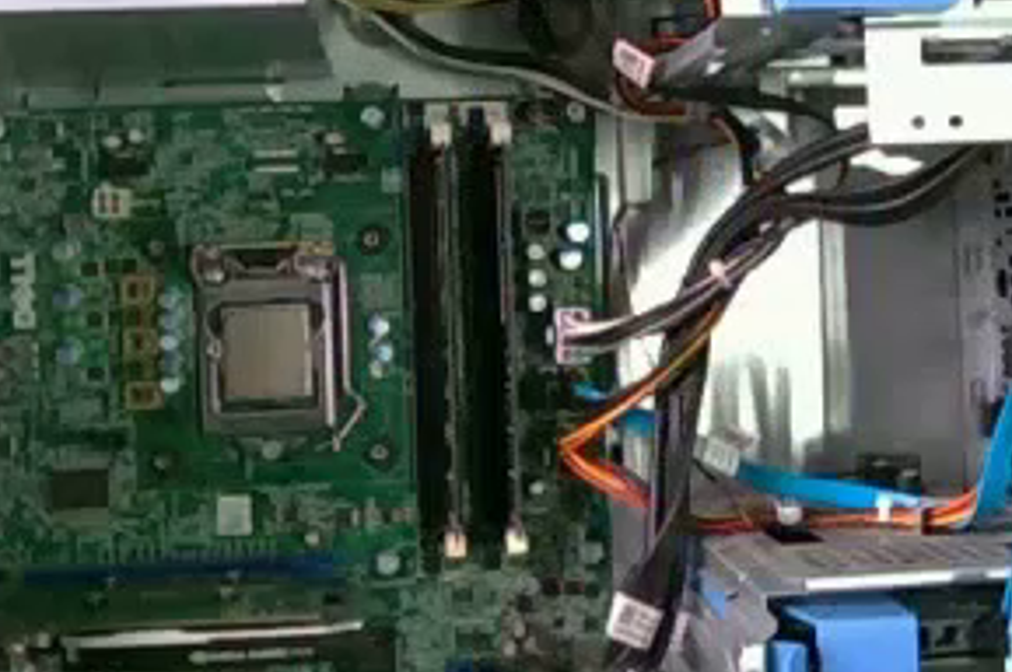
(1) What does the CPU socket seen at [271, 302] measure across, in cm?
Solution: 5.1
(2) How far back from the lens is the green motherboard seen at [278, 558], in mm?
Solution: 484
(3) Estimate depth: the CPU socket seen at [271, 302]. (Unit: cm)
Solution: 48.2
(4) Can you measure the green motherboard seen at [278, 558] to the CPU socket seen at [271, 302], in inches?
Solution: 3.5
